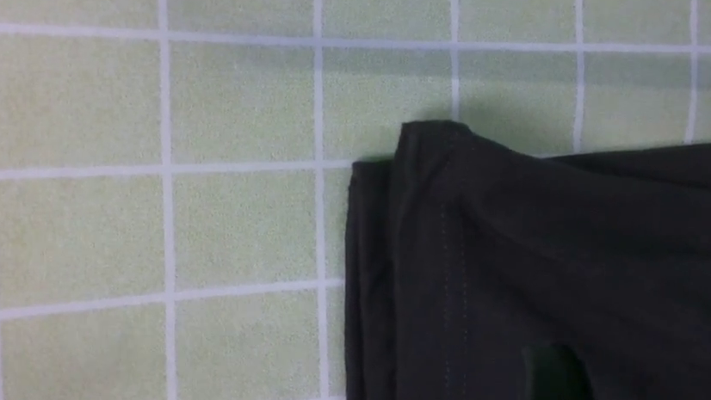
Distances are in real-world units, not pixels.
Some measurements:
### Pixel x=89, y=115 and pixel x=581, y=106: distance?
0.163 m

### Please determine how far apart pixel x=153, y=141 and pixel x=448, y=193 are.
0.094 m

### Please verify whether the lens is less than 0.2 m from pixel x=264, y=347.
no

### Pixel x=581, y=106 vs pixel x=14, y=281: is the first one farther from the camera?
yes

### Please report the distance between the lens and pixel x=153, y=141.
0.238 m

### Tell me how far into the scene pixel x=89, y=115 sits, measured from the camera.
0.233 m

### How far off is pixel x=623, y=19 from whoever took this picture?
0.277 m

